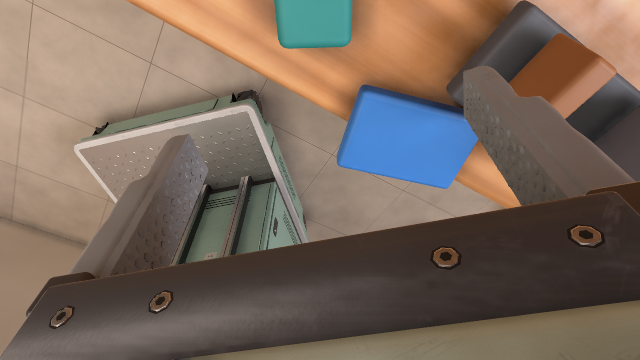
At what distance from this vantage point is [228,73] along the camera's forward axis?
1114 mm

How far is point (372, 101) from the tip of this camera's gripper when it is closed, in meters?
0.199

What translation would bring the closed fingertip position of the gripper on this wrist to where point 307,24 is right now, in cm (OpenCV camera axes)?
(-1.1, -9.8, 13.3)

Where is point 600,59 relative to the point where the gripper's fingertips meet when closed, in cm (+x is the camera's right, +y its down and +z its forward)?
(17.7, -5.4, 8.3)

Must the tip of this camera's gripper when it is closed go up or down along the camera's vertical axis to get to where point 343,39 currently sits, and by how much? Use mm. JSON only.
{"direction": "up", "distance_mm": 89}

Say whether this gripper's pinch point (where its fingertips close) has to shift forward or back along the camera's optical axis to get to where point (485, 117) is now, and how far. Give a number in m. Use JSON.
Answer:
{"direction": "back", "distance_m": 0.032}

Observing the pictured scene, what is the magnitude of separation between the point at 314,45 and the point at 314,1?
33 mm

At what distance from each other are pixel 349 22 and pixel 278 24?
55 millimetres

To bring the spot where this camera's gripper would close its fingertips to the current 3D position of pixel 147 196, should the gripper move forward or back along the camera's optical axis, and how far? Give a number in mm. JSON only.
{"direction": "back", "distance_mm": 29}

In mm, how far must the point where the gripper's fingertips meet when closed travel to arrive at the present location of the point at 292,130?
1099

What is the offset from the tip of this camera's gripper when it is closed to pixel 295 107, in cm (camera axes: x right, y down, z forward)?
(-8.1, -21.1, 103.2)

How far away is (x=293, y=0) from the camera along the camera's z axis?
27.3 centimetres

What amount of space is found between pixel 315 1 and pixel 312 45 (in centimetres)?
3.3

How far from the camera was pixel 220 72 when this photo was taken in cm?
111.2

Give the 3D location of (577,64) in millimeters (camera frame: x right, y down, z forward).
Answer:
(172, -77, 245)

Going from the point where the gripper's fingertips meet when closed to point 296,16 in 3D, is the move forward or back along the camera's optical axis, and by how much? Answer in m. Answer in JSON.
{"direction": "forward", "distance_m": 0.129}

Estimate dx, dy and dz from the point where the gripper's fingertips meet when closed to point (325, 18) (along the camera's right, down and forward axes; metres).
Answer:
(0.003, -0.101, 0.130)

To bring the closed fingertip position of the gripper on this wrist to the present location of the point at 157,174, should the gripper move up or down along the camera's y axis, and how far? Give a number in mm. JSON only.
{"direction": "down", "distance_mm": 21}

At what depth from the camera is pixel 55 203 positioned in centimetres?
145.0

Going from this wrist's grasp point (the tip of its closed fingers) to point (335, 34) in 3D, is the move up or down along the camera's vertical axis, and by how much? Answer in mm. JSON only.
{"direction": "up", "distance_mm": 92}
